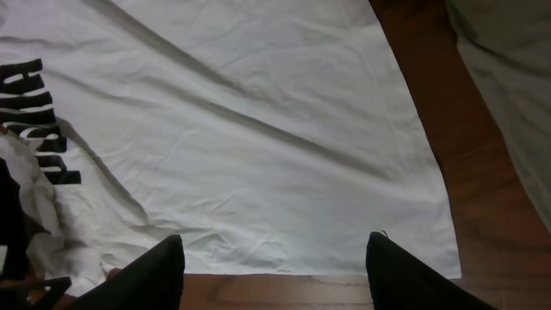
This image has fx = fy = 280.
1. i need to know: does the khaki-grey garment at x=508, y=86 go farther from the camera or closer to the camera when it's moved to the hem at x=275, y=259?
Farther.
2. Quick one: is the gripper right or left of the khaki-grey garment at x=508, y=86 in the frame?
Left.
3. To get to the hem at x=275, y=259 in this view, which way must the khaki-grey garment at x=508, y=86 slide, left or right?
Left.
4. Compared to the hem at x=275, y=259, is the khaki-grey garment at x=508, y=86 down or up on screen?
Up.
